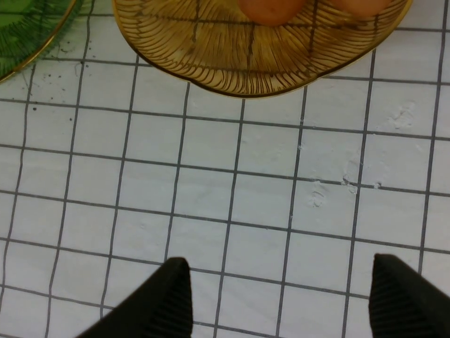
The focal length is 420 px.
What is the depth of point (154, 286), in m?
0.097
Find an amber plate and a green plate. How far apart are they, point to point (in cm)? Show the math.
Amber plate: at (246, 60), depth ≈ 33.6 cm
Green plate: at (9, 29), depth ≈ 38.3 cm
Gap across the image ≈ 21.9 cm
Depth gap = 38.3 - 33.6 = 4.7 cm
Distance = √(gap across the image² + depth gap²) = √(21.9² + 4.7²) = 22.4 cm
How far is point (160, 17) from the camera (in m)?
0.350
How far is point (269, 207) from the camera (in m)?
0.328
